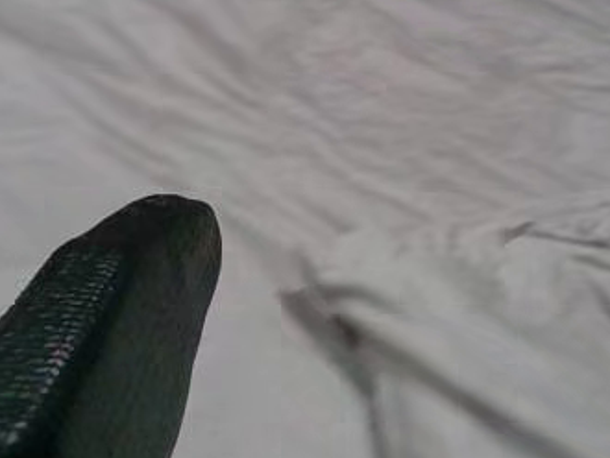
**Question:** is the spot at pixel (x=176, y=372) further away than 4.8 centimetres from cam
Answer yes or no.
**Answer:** Yes

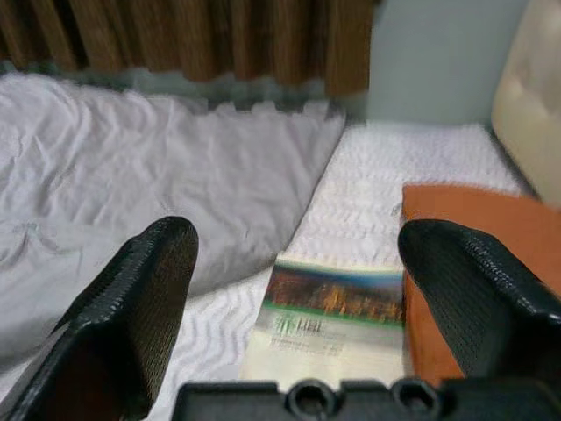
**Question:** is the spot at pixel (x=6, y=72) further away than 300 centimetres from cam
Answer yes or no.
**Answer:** No

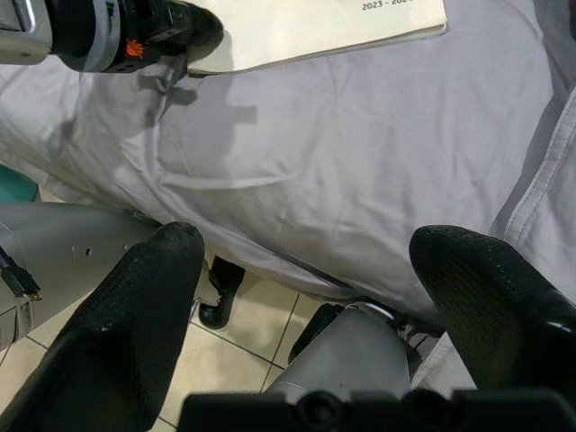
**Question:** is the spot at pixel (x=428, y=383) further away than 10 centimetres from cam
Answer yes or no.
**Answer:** Yes

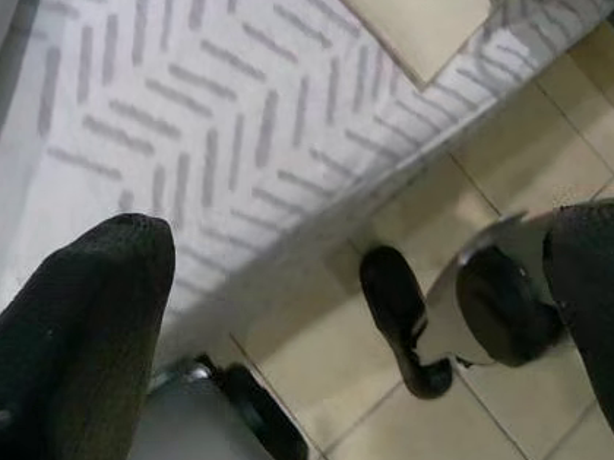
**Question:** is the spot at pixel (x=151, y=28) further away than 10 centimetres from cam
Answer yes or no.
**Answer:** Yes

